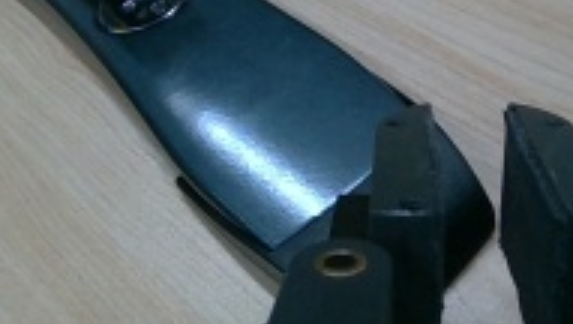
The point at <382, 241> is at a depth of 7.5 centimeters.
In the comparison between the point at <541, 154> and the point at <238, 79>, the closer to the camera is the point at <541, 154>.
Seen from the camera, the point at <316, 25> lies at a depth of 18.3 centimeters.
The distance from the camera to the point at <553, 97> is 15.2 centimeters.
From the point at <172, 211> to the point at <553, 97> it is 9.6 centimeters.
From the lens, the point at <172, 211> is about 16.4 centimeters away.
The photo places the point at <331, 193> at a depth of 13.8 centimeters.
